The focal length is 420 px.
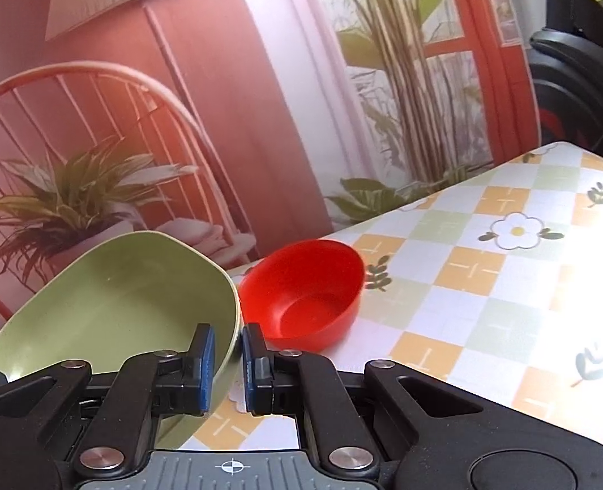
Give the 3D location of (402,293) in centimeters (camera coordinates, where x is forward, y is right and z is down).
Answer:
(37.9, 9.3, 4.4)

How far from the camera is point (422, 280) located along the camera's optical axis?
1.259ft

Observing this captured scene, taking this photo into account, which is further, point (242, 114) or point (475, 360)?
point (242, 114)

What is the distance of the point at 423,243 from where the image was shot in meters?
0.423

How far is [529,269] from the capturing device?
34.3 cm

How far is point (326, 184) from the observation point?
1.943 ft

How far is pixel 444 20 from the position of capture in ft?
1.643

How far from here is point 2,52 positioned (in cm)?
35.4

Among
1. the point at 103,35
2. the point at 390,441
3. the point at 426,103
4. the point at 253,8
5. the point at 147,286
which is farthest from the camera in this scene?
the point at 426,103

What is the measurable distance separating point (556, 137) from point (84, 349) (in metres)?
0.810

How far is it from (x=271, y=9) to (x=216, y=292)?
15.75 inches

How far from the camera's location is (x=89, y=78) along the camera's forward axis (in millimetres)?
415

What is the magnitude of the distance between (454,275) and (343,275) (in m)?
0.104

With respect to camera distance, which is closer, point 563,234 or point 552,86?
point 563,234

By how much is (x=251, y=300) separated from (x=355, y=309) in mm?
97

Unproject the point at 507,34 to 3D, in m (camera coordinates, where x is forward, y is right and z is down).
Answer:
(0.525, 0.324, -0.306)

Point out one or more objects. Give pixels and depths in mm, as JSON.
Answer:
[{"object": "red bowl", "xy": [304, 290], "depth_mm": 410}]

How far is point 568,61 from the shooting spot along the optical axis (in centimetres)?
55.8
